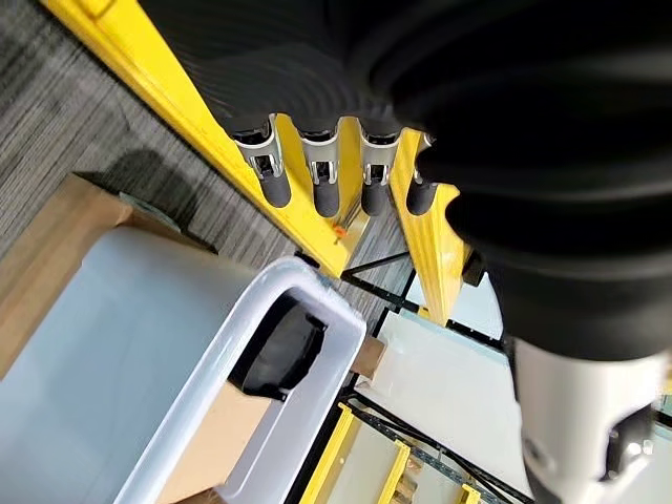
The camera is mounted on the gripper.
Q1. Tell me the distance between pixel (47, 417) and pixel (615, 434). Give it in centimeters. A rough figure will do.
A1. 40

Q2. Where along the depth axis is pixel (557, 412), counting from the camera in centimeters? A rough figure will do.
A2. 6

Q3. Roughly how far is pixel (85, 208) from pixel (348, 57) in the actual scene in centimeters? A rough figure will do.
A3. 44

Q4. What is the distance between the camera and pixel (67, 46) in centimeters? A rough figure will do.
A4. 41

Q5. Can you tell me whether pixel (348, 57) or pixel (85, 208) is closer to the camera?
A5. pixel (348, 57)

Q6. Estimate the true distance between pixel (171, 135) and pixel (557, 412). Give it in centimeters. A rough figure will do.
A6. 67

Q7. Which is farther away in this picture, pixel (47, 417) or pixel (615, 434)?
A7. pixel (47, 417)

